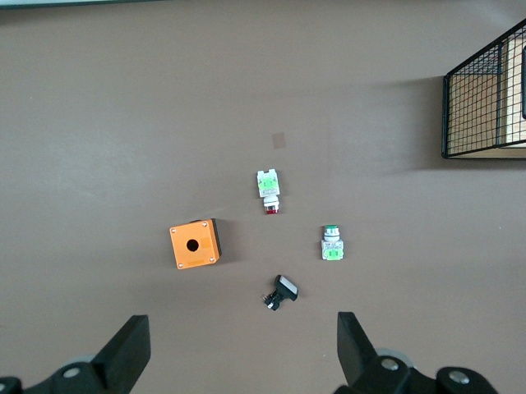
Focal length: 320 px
Prompt: How far does the TCP still need to travel forward to reach the level of the orange box @ <196, 245> (cm)?
Response: Approximately 40.0 cm.

Prompt: Please say if the orange box @ <196, 245> is on the left or right of the tool.
Response: left

